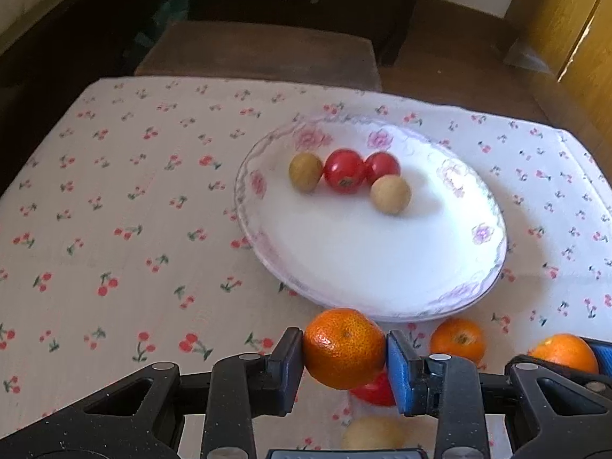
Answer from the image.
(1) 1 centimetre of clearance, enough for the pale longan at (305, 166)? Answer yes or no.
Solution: no
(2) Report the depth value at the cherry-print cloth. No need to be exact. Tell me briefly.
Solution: Depth: 22 centimetres.
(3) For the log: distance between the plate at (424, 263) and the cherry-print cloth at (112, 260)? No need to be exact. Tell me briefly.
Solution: Straight line: 21 centimetres.
